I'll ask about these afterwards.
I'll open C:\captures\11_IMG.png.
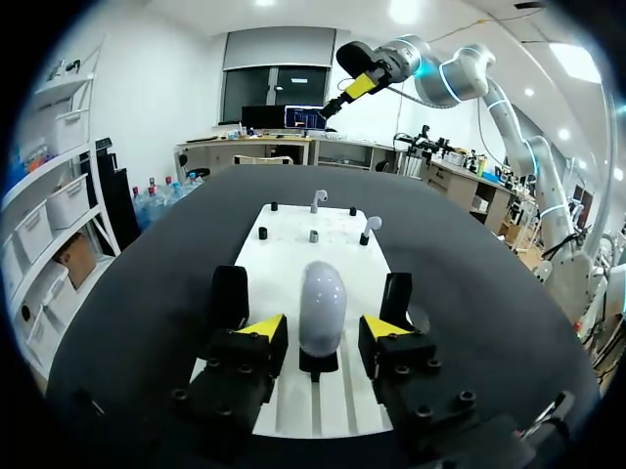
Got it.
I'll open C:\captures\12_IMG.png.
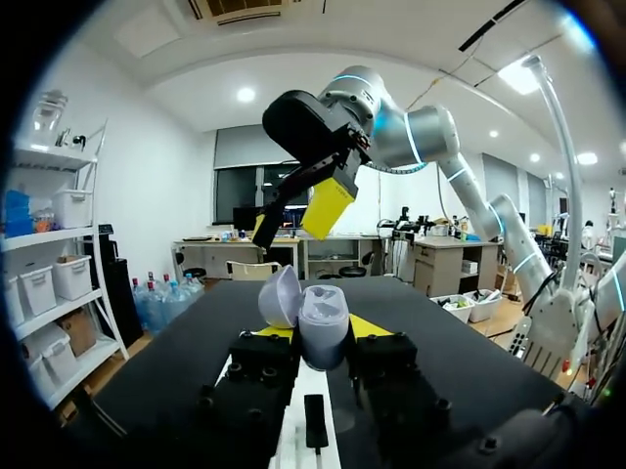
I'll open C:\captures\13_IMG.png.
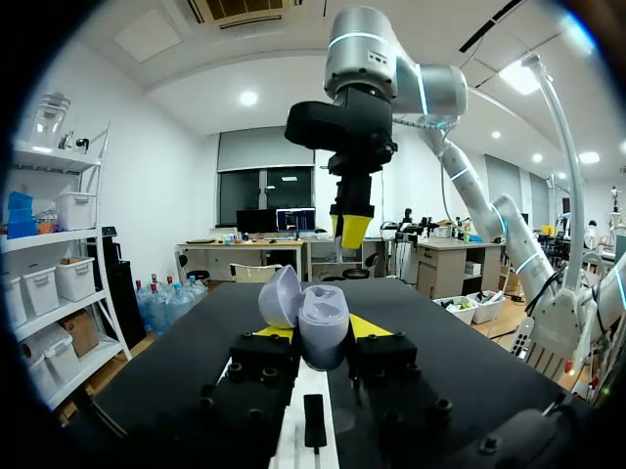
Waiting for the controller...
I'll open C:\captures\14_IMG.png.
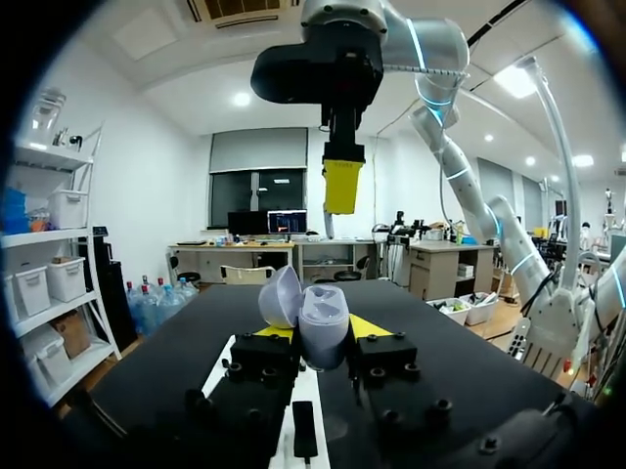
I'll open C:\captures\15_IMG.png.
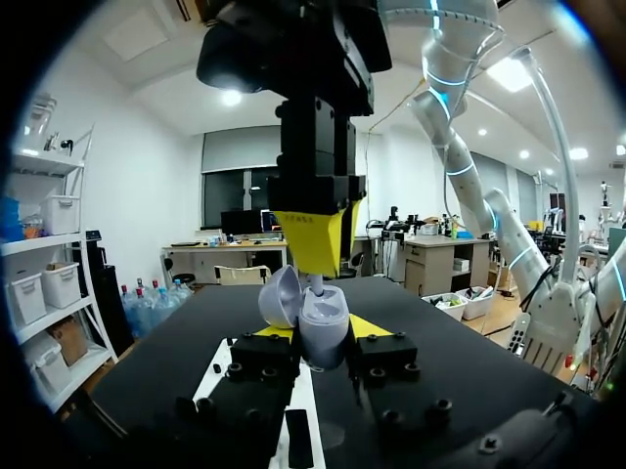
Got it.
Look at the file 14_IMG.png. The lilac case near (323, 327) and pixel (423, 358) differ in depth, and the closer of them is the lilac case near (323, 327).
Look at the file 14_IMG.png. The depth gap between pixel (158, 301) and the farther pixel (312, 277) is 1.34 meters.
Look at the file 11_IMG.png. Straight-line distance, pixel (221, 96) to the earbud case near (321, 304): 3.22 meters.
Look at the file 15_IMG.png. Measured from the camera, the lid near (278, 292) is 0.09 meters away.
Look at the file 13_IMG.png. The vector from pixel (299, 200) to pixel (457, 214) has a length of 2.51 meters.
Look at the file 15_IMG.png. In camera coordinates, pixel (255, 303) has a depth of 0.52 meters.
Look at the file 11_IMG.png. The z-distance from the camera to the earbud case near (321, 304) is 0.09 meters.
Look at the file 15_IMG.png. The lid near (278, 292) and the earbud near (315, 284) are 0.02 meters apart.
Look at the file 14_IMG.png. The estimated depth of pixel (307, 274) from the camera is 2.57 meters.
